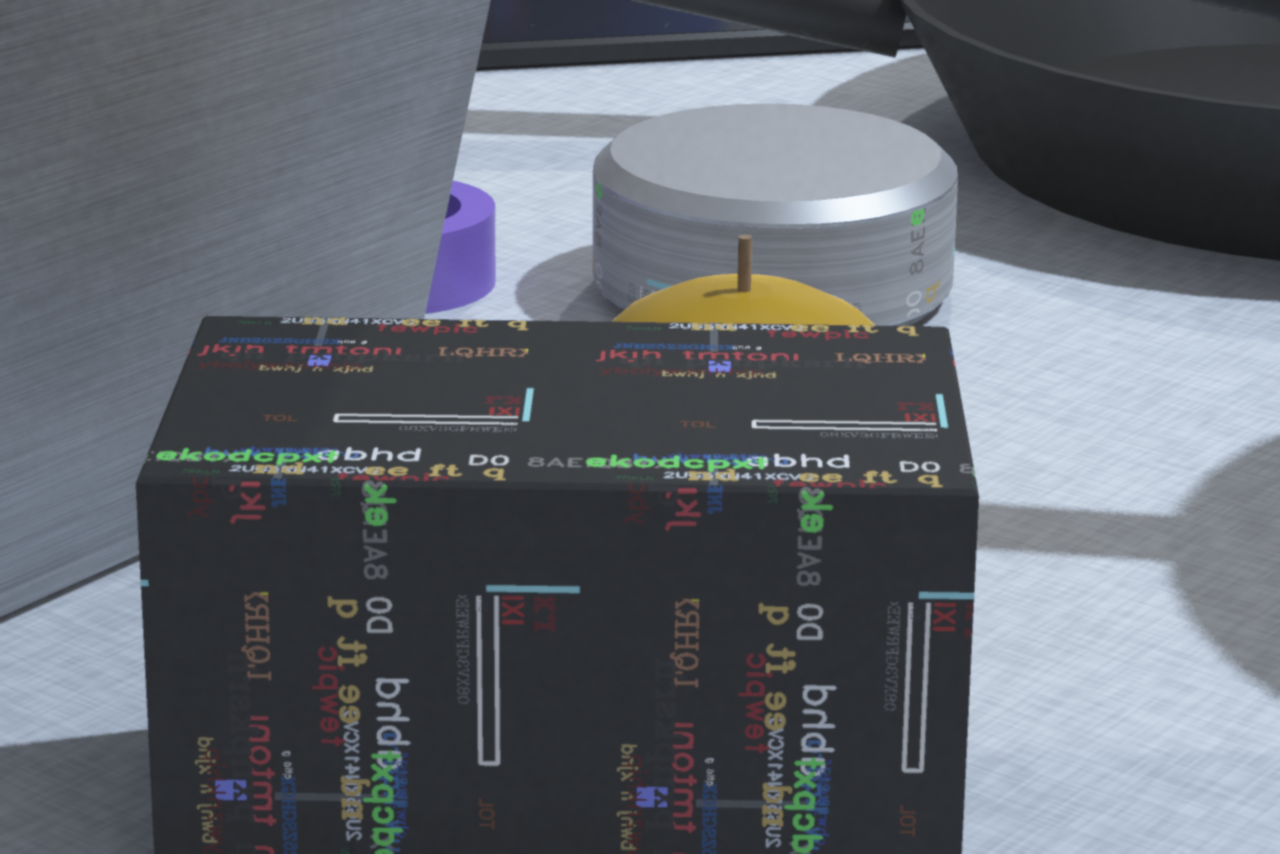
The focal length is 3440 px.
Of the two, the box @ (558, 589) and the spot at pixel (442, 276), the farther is the spot at pixel (442, 276).
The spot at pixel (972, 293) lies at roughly 81.4cm from the camera.
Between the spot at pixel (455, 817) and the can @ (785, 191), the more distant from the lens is the can @ (785, 191).
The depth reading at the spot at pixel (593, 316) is 79.7cm.
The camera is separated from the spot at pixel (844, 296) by 77.2cm.
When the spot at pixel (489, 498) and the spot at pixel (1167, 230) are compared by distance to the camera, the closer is the spot at pixel (489, 498).
